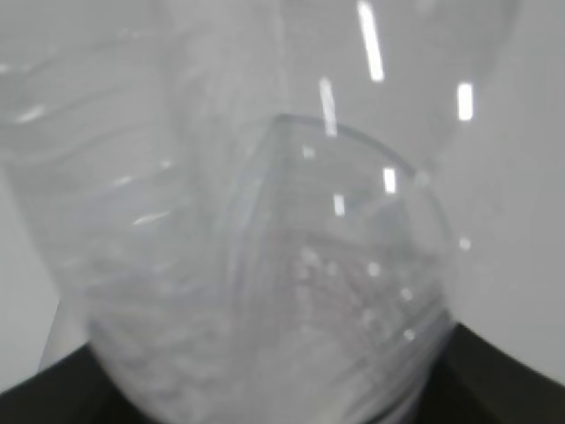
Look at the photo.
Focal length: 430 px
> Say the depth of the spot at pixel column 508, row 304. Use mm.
Approx. 242 millimetres
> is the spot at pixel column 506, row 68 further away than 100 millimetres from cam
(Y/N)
Y
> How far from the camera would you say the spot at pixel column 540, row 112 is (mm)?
Approx. 252 millimetres
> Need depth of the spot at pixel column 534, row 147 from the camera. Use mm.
Approx. 249 millimetres
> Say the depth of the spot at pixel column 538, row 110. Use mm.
Approx. 252 millimetres
